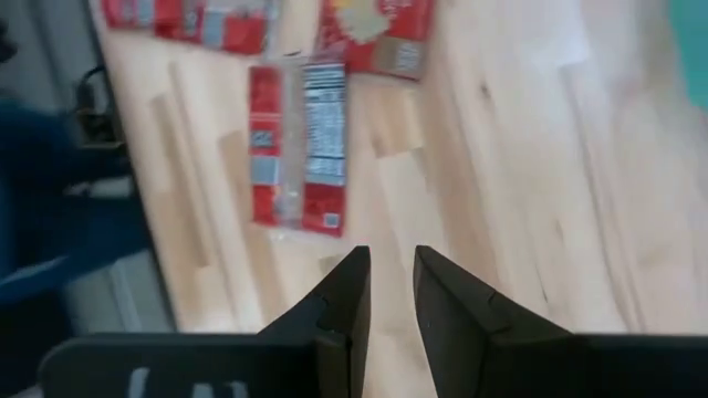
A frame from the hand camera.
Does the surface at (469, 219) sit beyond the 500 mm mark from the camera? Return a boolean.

False

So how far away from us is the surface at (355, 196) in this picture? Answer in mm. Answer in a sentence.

The camera depth at the surface at (355, 196) is 338 mm.

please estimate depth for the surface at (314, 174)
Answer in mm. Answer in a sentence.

Relative to the camera, the surface at (314, 174) sits at a depth of 337 mm.

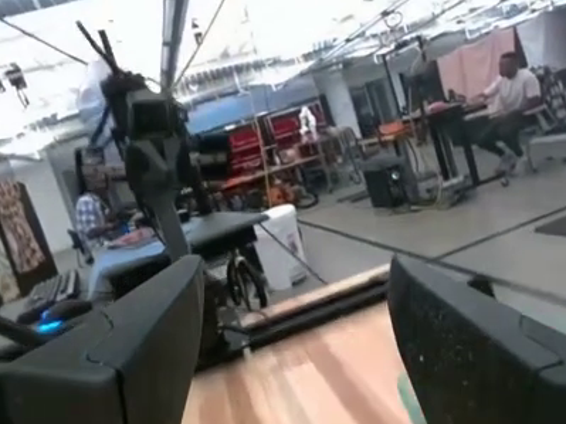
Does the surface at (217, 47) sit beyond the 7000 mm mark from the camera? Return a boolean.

False

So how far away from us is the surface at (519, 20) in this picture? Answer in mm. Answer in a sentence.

The camera depth at the surface at (519, 20) is 5390 mm.

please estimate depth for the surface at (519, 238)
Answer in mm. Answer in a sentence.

Relative to the camera, the surface at (519, 238) sits at a depth of 3872 mm.

